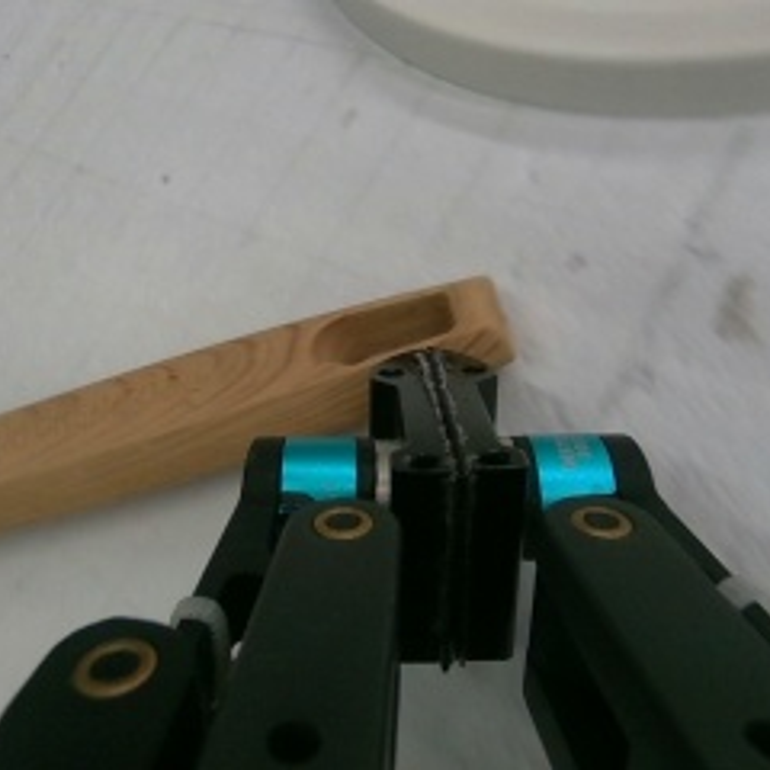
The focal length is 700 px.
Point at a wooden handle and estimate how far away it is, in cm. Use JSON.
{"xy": [149, 428], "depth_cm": 11.7}
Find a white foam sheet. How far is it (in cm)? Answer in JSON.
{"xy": [17, 194], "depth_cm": 17.8}
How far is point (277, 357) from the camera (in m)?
0.100
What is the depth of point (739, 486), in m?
0.095
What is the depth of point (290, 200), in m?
0.143
